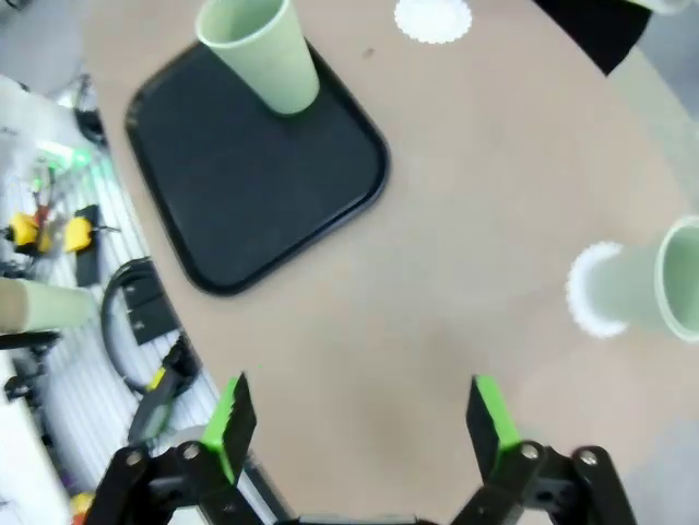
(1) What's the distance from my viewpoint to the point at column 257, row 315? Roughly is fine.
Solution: Its depth is about 0.42 m.
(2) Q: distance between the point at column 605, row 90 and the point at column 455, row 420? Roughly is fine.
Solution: About 0.43 m.
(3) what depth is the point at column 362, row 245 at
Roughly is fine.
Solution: Depth: 0.41 m.
